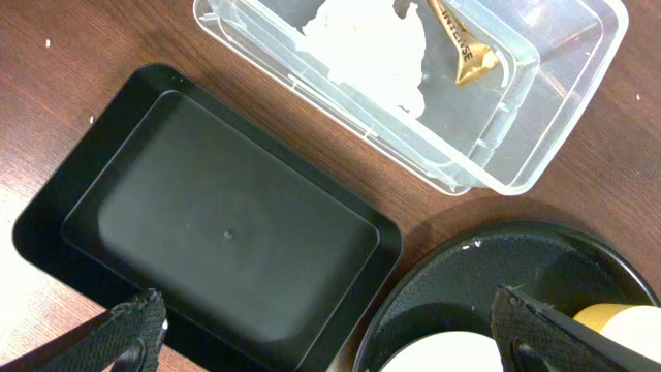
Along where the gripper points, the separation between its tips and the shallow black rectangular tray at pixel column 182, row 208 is 8 inches.
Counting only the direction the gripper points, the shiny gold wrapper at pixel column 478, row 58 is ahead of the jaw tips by 11 inches.
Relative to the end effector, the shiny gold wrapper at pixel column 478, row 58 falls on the right.
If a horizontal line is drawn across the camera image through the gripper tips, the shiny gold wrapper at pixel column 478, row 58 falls above it.
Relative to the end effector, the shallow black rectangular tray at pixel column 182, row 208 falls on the left.
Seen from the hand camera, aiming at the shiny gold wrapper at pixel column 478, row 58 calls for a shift up.
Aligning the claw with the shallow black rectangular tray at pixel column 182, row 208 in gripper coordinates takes 5 inches left and 3 inches down.
